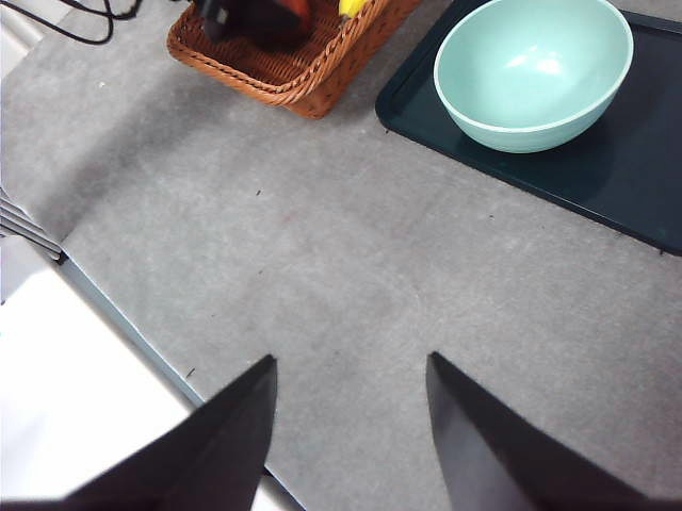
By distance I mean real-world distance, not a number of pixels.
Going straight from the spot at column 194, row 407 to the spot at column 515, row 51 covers 36.1 centimetres.
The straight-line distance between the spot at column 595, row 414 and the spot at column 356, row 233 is 19.6 centimetres.
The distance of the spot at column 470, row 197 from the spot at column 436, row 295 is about 7.9 centimetres.
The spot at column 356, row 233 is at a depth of 36.9 centimetres.
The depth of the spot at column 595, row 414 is 26.9 centimetres.
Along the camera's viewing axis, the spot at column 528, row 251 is 31.9 centimetres out.
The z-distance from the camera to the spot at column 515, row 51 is 36.9 centimetres.
